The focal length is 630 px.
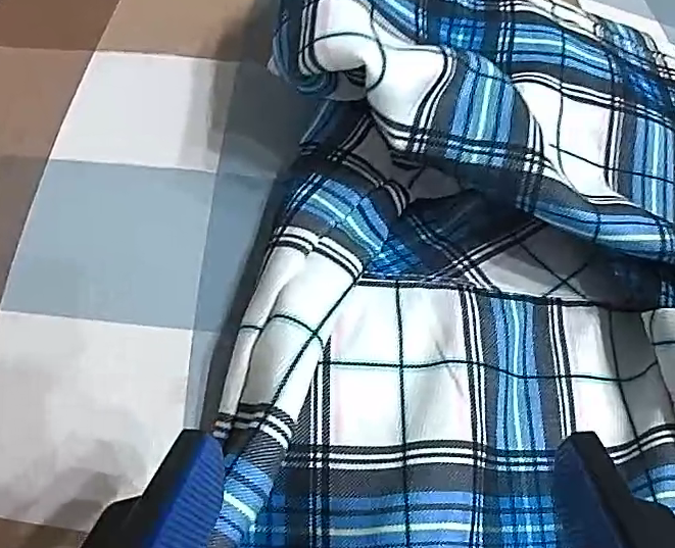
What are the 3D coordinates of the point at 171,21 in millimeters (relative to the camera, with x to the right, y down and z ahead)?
(-76, -112, 259)

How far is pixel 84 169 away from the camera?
0.674 ft

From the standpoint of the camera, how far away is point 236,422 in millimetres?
157

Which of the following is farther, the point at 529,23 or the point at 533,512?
the point at 529,23

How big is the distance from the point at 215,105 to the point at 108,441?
0.438 ft

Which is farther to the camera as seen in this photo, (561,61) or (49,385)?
(561,61)

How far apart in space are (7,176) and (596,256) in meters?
0.208

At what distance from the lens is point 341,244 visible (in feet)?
0.612

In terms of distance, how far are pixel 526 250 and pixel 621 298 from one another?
3.7 cm

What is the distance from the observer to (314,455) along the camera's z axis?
15.8 centimetres

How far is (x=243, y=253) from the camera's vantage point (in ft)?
0.650

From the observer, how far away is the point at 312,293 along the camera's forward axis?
17.7 cm

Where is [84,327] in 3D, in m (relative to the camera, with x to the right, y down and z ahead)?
(-0.075, 0.015, 0.176)

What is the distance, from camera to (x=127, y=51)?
0.244 meters

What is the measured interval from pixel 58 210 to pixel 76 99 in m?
0.055

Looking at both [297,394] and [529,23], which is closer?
[297,394]

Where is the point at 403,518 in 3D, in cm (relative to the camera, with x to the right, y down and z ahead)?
(1.6, 6.2, 15.0)

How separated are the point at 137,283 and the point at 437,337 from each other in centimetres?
9.2

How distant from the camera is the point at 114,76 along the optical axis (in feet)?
0.768

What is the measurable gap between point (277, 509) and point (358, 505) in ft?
0.068

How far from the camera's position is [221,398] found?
171 millimetres
